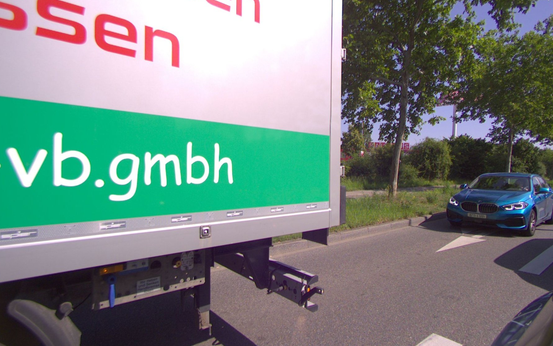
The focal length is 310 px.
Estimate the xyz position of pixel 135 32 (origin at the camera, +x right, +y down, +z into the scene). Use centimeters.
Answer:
(-60, -57, 128)

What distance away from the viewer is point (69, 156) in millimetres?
1283

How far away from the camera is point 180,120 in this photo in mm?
1447

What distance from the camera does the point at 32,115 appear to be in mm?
1219

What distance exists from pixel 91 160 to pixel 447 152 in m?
30.2

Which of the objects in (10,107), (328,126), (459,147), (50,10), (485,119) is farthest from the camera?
(459,147)

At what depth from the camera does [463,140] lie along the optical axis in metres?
35.1

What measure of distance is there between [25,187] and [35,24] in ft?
2.02

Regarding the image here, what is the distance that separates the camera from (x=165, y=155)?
1.47m

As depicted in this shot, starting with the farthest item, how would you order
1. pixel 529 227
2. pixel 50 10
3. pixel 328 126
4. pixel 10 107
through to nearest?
pixel 529 227 → pixel 328 126 → pixel 50 10 → pixel 10 107

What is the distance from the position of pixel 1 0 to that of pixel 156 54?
1.80 ft

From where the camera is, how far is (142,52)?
134cm

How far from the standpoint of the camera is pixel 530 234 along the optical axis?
725 cm

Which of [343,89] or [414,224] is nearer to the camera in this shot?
[343,89]

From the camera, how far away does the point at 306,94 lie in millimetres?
1922

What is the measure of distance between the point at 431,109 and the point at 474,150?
24.2 metres

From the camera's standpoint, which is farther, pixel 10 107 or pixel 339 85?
pixel 339 85

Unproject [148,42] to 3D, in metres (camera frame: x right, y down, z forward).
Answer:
(-0.57, -0.55, 1.34)

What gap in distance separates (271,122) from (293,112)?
36 centimetres

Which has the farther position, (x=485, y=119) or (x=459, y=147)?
(x=459, y=147)

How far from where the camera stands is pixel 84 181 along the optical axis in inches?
46.6

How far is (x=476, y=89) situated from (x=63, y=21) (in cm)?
2464

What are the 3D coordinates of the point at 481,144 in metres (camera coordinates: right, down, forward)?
(22.81, -3.02, 34.31)
